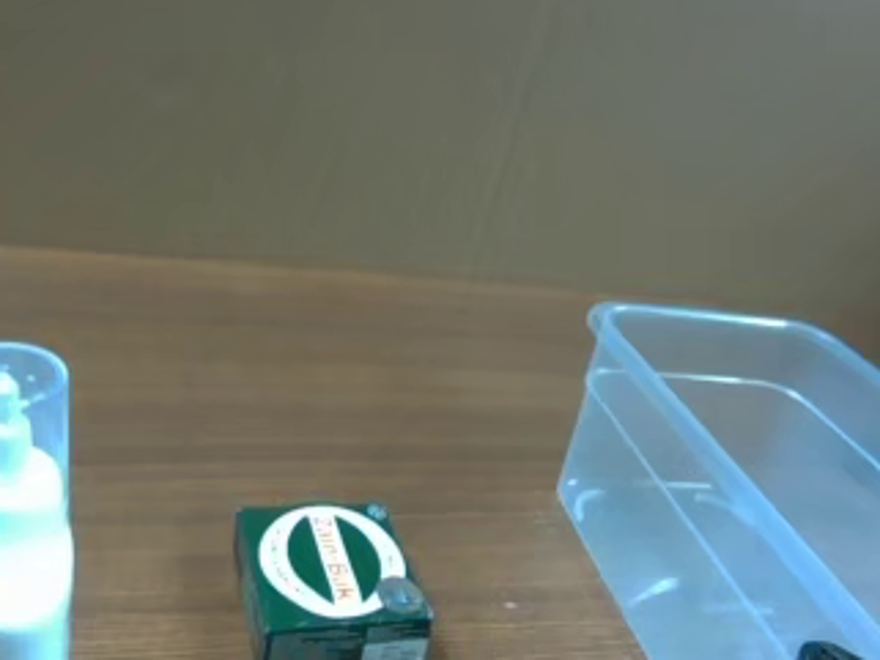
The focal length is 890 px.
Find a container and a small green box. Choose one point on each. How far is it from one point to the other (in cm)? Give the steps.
Container: pixel (763, 543), depth: about 28.0 cm
Small green box: pixel (338, 606), depth: about 31.8 cm
Difference across the image: about 13.8 cm
Depth difference = 31.8 - 28.0 = 3.8 cm
Straight-line distance = sqrt(difference across the image^2 + depth difference^2) = sqrt(13.8^2 + 3.8^2) = 14.3 cm
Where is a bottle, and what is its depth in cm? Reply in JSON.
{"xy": [4, 538], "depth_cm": 20.1}
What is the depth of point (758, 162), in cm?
65.1
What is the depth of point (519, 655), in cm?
34.1
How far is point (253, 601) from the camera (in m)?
0.322
